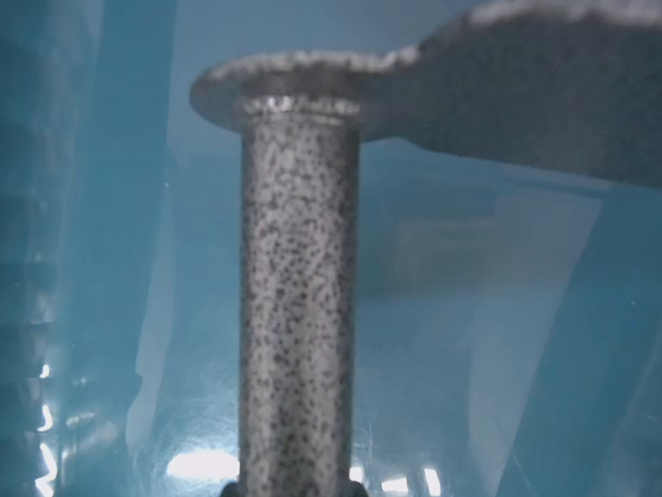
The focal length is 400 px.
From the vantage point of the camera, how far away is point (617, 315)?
0.429 ft

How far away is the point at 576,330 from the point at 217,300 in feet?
0.39

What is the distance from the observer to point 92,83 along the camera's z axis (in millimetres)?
132

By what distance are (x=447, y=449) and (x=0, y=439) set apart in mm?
164

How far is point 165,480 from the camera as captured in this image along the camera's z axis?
0.504 ft

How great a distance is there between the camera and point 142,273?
0.14 meters

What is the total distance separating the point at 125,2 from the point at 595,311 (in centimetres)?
17.6

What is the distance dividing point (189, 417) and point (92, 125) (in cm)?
10.6

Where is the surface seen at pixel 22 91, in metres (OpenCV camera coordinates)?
(-0.098, -0.046, 0.119)

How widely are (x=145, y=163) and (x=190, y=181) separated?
1.7 centimetres

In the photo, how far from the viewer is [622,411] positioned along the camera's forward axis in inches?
5.30

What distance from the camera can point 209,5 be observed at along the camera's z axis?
4.99 inches

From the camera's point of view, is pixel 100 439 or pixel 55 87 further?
pixel 100 439

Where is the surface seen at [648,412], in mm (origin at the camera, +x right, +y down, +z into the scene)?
(98, 48, 133)

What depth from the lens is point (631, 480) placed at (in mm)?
136

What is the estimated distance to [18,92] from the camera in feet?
0.39

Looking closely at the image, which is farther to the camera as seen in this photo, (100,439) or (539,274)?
(100,439)

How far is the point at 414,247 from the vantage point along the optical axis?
133 mm

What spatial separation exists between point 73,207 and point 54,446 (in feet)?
0.32

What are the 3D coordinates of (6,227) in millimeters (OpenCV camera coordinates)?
(-109, -6, 124)
